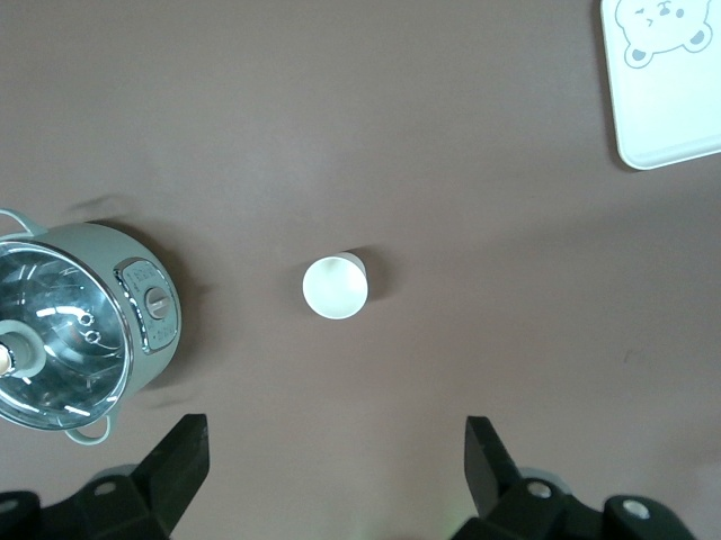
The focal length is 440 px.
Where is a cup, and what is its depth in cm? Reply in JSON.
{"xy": [334, 281], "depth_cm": 51.4}
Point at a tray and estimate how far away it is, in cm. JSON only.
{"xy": [661, 44], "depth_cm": 49.7}
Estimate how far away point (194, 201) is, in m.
0.593
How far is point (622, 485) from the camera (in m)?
0.630
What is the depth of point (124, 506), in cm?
10.1
